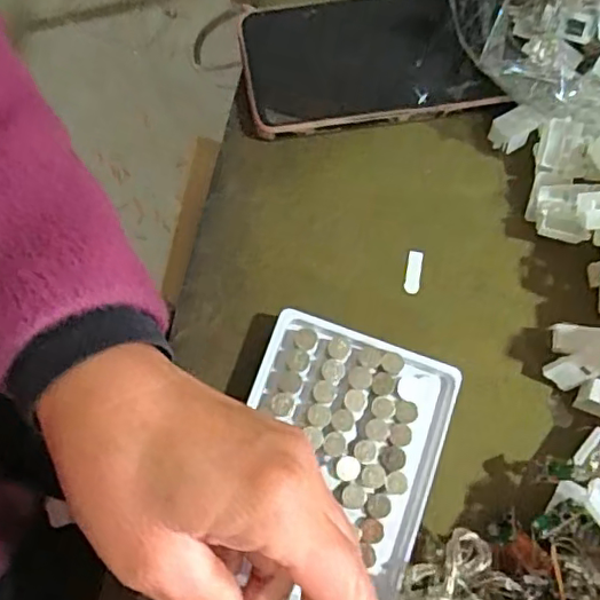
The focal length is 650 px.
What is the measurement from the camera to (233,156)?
0.365 m

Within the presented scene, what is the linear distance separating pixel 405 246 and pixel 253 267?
0.084 metres

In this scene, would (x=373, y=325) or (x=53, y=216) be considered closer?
(x=53, y=216)

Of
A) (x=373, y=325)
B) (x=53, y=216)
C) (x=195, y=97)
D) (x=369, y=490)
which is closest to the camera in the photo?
(x=53, y=216)

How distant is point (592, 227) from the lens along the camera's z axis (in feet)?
1.127

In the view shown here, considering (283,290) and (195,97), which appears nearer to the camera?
(283,290)

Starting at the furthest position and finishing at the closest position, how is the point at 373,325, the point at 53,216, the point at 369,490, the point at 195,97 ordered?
the point at 195,97 > the point at 373,325 > the point at 369,490 > the point at 53,216

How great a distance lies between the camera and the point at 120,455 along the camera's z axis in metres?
0.200

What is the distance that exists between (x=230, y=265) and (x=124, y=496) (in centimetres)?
16.9

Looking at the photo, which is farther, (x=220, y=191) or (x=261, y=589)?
(x=220, y=191)

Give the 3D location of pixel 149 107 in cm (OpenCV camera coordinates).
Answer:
(-28.2, -35.4, 121.6)

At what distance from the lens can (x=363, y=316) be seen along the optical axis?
34.4 centimetres

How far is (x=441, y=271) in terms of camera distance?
14.16 inches

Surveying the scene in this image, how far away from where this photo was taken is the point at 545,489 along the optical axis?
12.80 inches

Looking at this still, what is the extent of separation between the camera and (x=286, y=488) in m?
0.204

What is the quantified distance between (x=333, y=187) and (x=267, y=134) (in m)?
0.047

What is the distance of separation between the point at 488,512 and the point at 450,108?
218mm

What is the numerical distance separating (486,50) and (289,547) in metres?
0.274

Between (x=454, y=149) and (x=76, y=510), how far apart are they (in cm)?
28.1

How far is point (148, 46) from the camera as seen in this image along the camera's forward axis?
1.235 meters

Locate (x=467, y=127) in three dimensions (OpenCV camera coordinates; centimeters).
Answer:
(9.5, -9.7, 38.3)

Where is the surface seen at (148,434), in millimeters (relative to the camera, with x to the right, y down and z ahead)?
(-48, 43, 201)

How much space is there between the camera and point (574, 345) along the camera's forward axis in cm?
33.3
